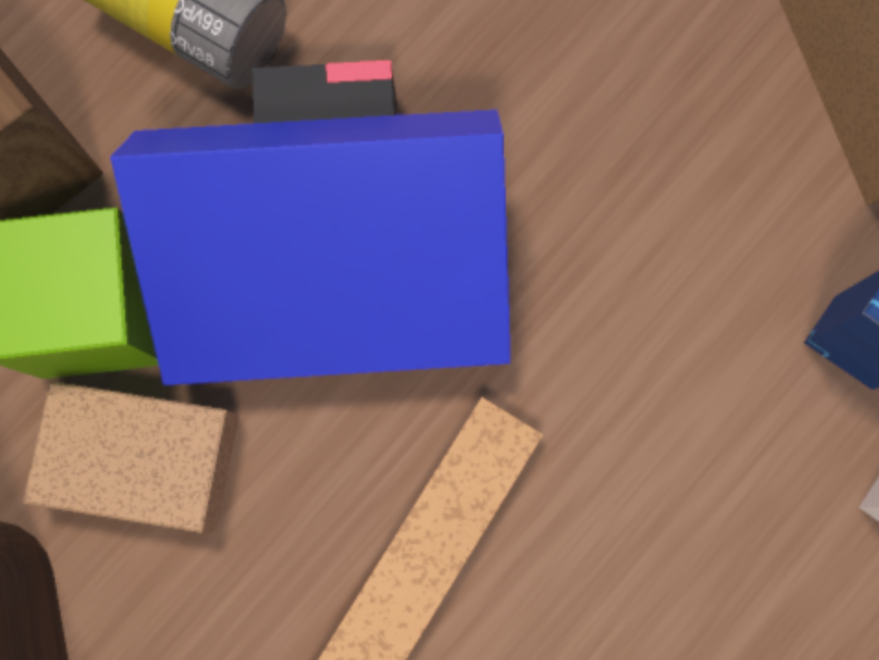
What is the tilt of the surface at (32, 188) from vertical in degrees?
0
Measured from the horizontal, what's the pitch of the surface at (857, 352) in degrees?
90
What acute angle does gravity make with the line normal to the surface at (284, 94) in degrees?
0
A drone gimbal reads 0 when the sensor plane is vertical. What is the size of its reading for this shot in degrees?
79
